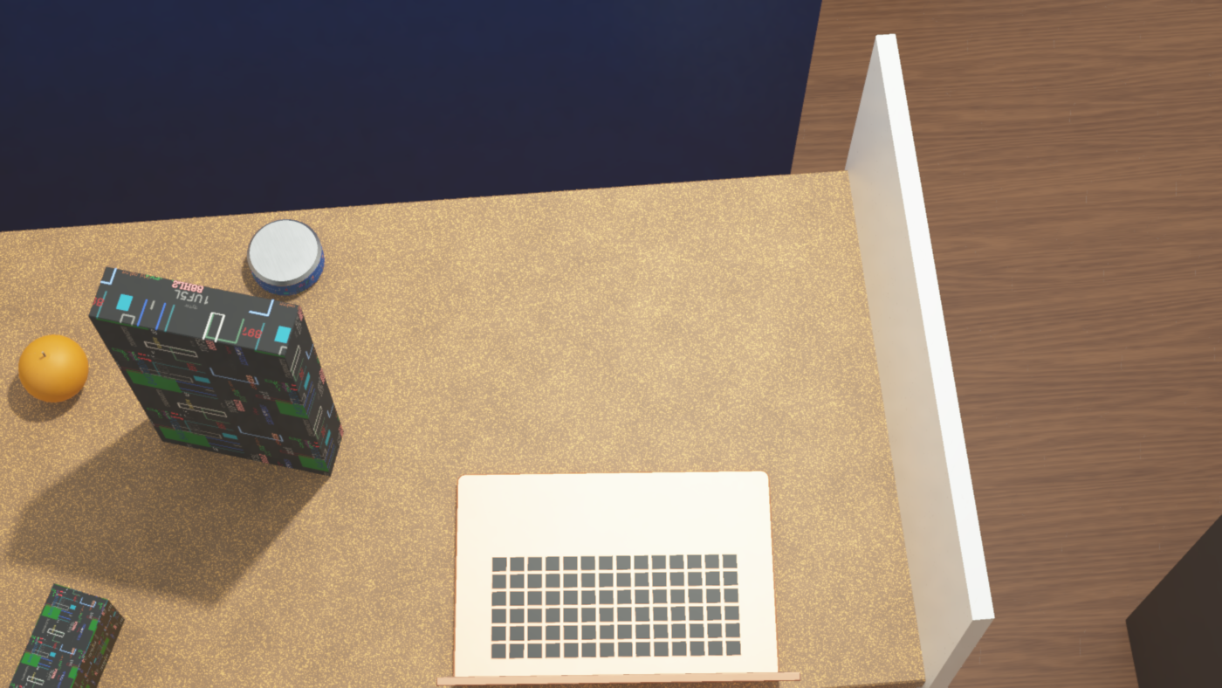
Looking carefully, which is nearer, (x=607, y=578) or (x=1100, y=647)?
(x=607, y=578)

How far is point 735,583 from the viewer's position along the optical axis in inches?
80.22

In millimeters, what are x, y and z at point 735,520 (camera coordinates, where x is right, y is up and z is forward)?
(135, -191, 2067)

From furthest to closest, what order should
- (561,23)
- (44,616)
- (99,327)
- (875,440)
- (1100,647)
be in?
1. (1100,647)
2. (561,23)
3. (875,440)
4. (44,616)
5. (99,327)

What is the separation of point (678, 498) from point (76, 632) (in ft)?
2.12

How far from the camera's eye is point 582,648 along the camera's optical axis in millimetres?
2009

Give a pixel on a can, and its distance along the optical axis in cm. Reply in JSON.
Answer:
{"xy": [285, 257], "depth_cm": 216.9}

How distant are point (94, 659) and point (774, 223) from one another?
0.90m

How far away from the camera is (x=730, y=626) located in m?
2.02

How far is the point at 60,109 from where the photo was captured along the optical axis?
8.394 feet

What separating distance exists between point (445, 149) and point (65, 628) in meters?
1.03

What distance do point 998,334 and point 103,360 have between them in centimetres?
149.2

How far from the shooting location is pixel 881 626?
2032mm

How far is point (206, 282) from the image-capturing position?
2.19 m

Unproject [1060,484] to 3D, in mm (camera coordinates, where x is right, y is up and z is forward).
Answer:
(693, -216, 2948)

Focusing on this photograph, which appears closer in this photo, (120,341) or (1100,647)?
(120,341)

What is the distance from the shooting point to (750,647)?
2010 mm

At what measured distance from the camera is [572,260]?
2207mm
